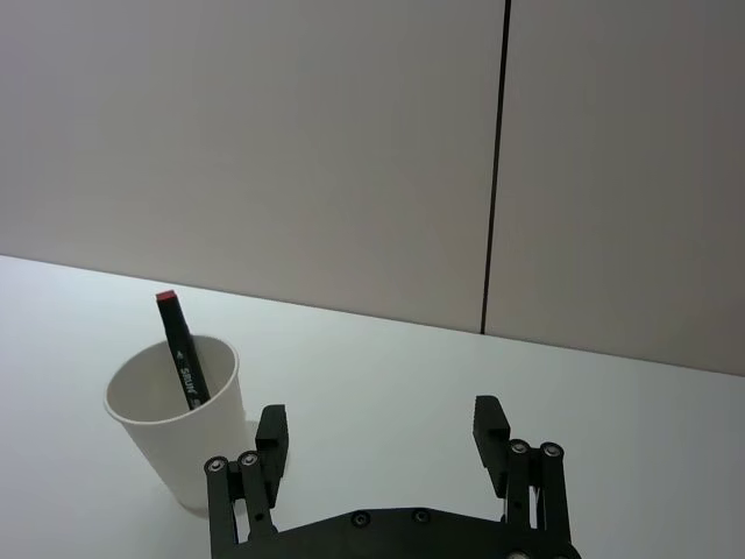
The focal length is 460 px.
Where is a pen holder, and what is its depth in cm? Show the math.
Position in the image: (177, 437)
Endpoints: (143, 453), (238, 378)
Apparent size = √((238 - 143)² + (453 - 378)²) = 121 px
Physical size ≈ 7.7 cm
Depth = focal length · physical size / apparent size = 460 · 7.7 / 121 = 29.3 cm
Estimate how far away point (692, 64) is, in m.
0.32
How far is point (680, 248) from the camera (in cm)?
38.9
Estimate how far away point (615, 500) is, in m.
0.34
